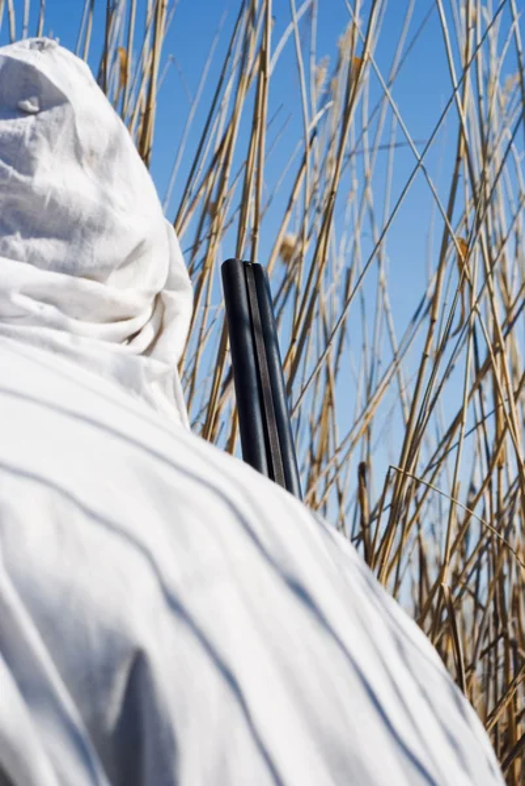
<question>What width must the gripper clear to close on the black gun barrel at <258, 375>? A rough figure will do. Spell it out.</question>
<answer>five centimetres</answer>
